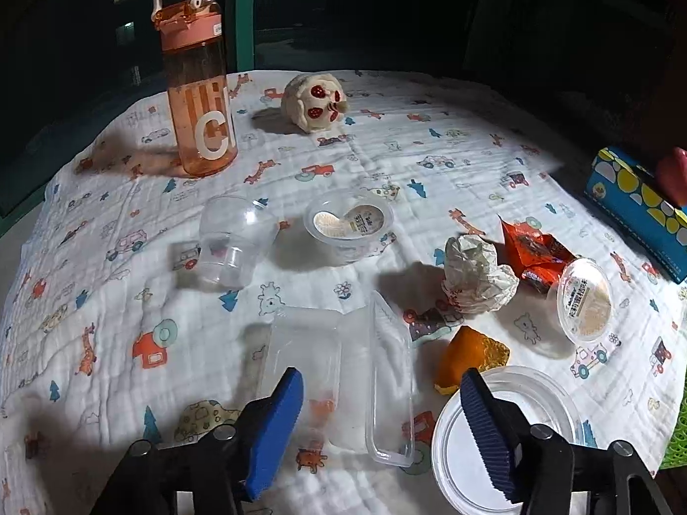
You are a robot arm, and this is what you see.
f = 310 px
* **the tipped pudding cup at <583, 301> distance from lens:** 20 centimeters
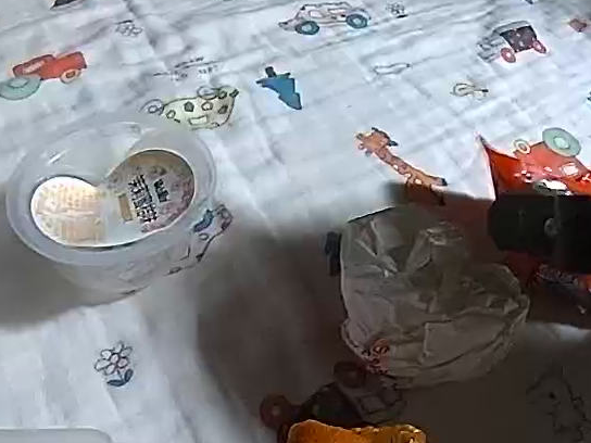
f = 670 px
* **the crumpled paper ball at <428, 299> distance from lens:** 17 centimeters
